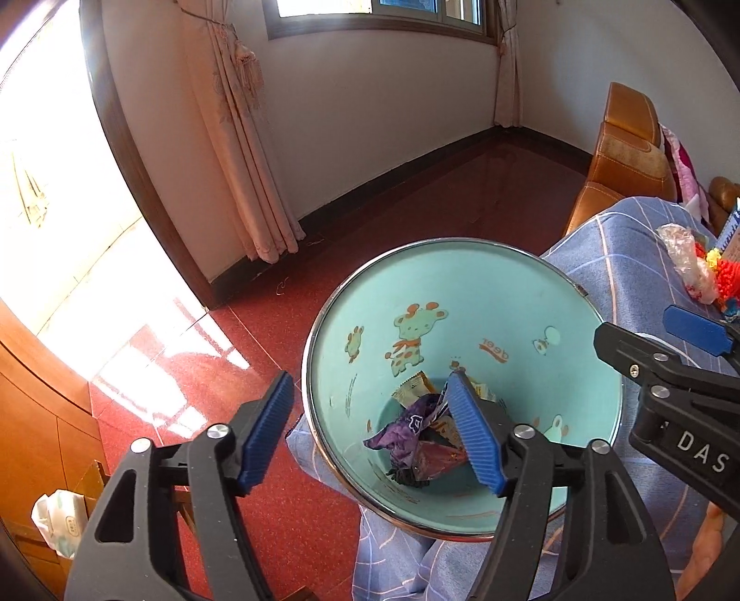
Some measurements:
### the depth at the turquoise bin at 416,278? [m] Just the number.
0.245

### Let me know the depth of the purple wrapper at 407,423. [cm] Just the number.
28.0

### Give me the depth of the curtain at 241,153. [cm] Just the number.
66.9

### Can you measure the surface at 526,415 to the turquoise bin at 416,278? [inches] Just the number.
7.8

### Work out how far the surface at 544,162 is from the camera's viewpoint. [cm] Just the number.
173.8

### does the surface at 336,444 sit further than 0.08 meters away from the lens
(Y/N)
Y.

